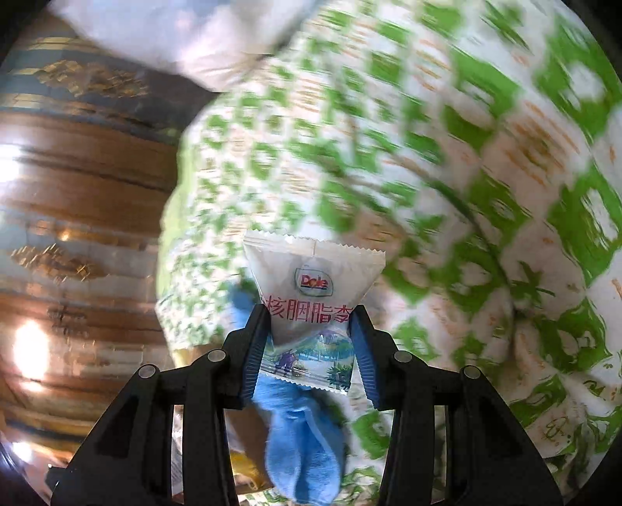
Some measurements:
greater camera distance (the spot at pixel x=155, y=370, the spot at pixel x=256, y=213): spot at pixel x=256, y=213
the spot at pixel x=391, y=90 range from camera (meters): 0.142
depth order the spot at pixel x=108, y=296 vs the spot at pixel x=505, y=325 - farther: spot at pixel x=108, y=296
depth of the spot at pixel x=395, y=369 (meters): 0.072
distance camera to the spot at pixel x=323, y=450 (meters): 0.158
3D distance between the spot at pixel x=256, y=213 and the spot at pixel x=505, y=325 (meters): 0.249
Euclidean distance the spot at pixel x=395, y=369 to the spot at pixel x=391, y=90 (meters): 0.180
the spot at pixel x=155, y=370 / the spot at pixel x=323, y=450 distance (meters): 0.174
